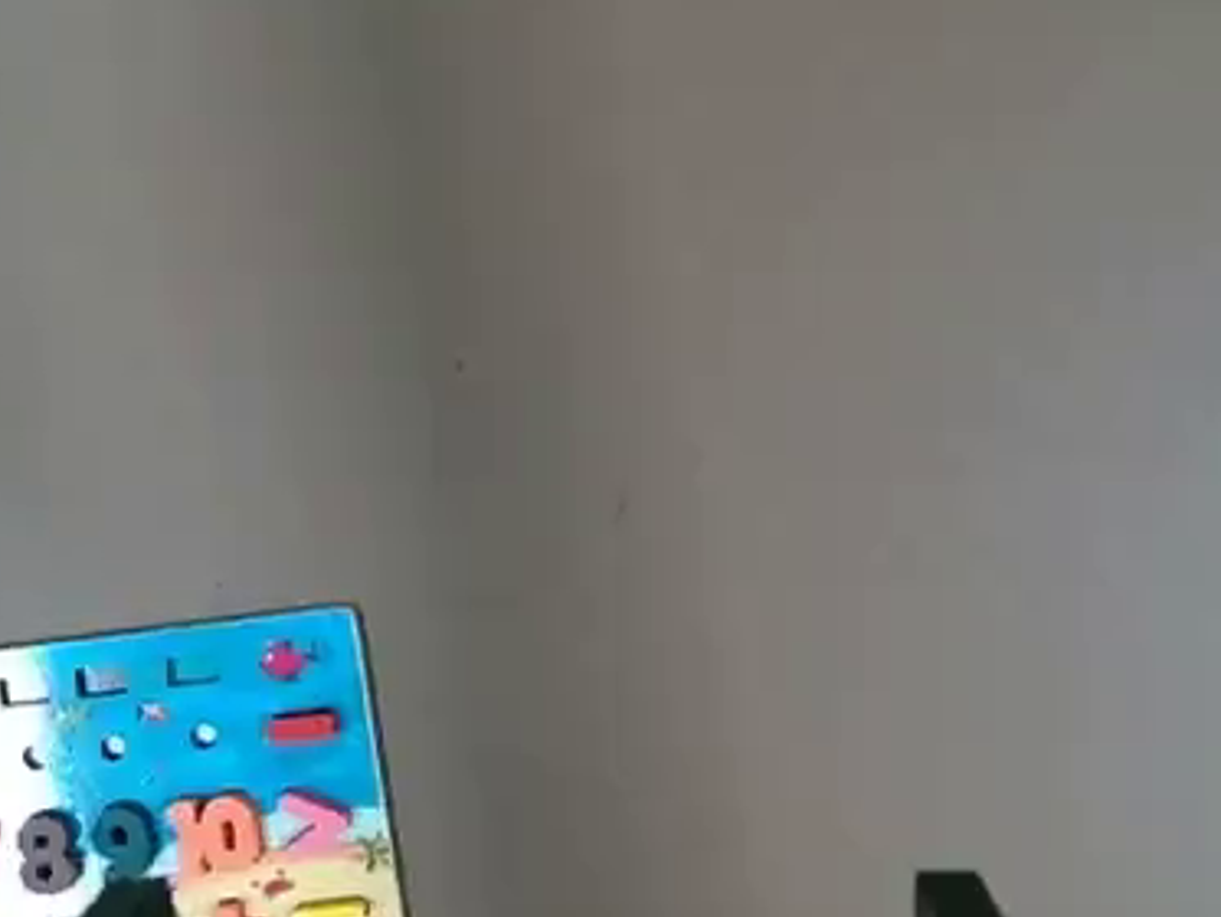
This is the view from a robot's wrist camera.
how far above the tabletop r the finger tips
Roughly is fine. 43 cm
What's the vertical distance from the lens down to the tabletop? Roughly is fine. 58 cm
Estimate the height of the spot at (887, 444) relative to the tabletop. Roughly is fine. 0 cm
